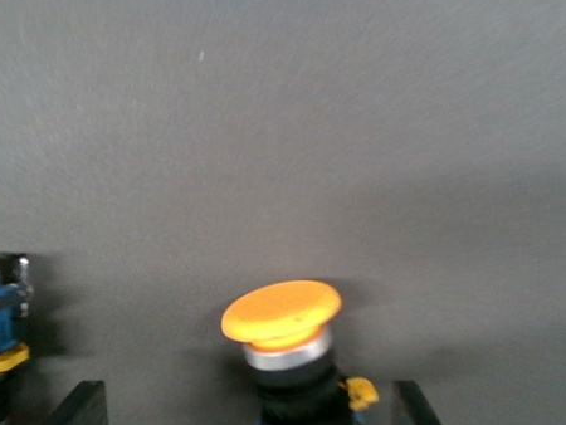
Input: Estimate how far from the lens point (253, 190) is.
Output: about 17.1 cm
Input: Check: the orange-yellow capped button at (287, 316) nearer than 8.1 cm to camera? Return a boolean.
Output: false
Input: 30 cm — is point (115, 322) closer than that to the camera? Return a boolean.
Output: true
Input: Under 27 cm from the camera, point (94, 277)? Return a boolean.
Output: true
Input: Estimate the distance between the camera and point (434, 62).
Output: about 16.3 cm
